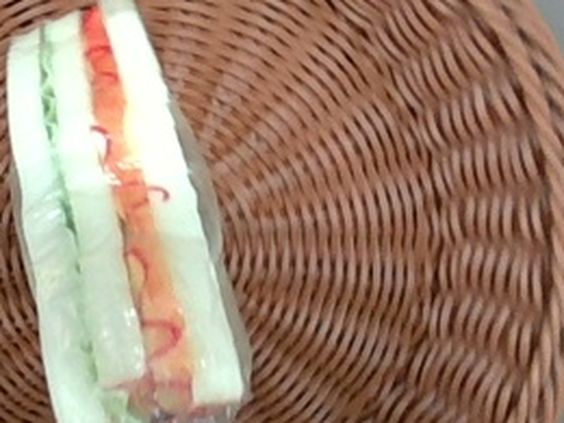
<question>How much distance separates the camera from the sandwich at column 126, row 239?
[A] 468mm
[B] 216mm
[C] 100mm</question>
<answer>[B] 216mm</answer>
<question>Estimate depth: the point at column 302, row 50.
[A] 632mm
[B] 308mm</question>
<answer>[B] 308mm</answer>
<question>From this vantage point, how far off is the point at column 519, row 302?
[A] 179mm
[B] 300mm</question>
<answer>[B] 300mm</answer>
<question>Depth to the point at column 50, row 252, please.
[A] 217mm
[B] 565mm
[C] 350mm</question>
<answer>[A] 217mm</answer>
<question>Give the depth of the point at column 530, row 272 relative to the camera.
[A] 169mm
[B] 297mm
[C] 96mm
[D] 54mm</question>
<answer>[B] 297mm</answer>
